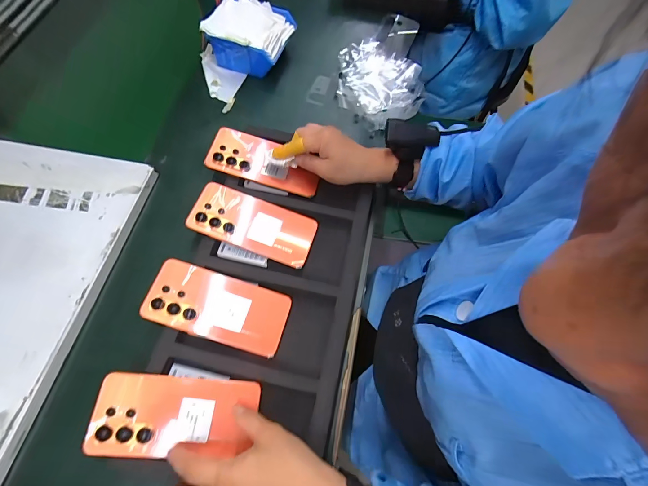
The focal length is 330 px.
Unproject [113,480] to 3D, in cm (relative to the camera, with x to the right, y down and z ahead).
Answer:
(-24.3, 27.4, 37.7)

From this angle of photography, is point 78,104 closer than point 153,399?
No

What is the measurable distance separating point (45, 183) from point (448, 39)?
919 millimetres

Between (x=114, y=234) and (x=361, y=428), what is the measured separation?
465 millimetres

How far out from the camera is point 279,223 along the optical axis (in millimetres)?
466

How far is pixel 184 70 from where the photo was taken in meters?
1.096

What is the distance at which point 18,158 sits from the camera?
49.7 centimetres

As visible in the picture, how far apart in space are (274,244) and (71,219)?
0.948ft

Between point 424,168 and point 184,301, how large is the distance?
348mm

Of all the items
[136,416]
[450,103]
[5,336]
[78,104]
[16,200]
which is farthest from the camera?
[78,104]

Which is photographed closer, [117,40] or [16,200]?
[16,200]

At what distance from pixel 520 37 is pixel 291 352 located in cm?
77.2

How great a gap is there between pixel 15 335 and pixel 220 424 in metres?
0.274

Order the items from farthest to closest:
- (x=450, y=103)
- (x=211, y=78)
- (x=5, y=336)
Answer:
1. (x=450, y=103)
2. (x=211, y=78)
3. (x=5, y=336)

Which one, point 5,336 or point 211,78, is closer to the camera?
point 5,336

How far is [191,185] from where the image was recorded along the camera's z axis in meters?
0.542

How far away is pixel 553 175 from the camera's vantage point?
249 mm

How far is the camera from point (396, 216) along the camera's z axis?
756 mm

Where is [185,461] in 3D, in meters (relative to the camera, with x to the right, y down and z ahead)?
(-0.130, 0.206, 0.308)

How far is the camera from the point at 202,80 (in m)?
0.586

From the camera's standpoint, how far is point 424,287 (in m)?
0.361

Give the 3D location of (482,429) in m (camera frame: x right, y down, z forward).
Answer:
(0.115, 0.135, 0.237)

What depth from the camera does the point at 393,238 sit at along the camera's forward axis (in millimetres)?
746
